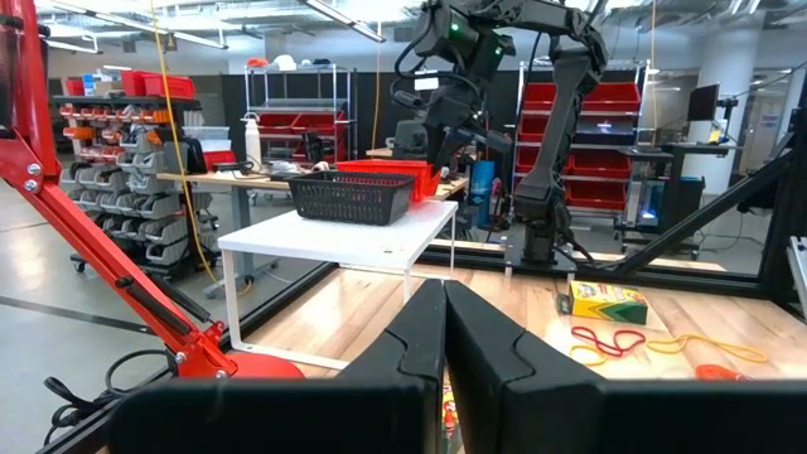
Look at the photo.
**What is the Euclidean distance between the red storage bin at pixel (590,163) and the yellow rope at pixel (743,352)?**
357.7 cm

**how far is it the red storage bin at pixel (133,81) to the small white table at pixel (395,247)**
282.2 cm

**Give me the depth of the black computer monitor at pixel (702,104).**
334.8 cm

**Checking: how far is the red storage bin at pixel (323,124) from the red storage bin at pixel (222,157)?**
207.5 cm

